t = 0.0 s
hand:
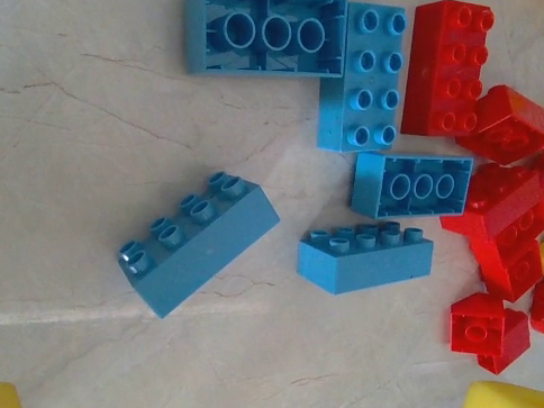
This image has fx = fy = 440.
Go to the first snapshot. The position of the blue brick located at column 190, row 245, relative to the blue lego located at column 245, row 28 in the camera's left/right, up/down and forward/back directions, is 2.1cm left, 8.3cm down and 0.2cm forward.
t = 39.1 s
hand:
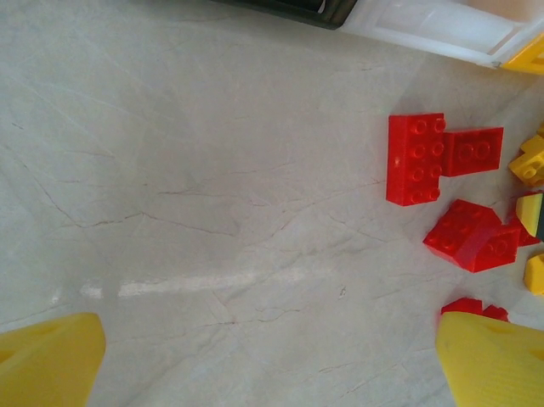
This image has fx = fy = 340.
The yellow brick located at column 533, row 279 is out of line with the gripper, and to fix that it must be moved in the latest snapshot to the left.
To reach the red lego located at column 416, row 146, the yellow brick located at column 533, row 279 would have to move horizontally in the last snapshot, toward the left.
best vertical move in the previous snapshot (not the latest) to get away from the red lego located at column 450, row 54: down
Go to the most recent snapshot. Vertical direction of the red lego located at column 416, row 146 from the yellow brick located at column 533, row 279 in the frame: up
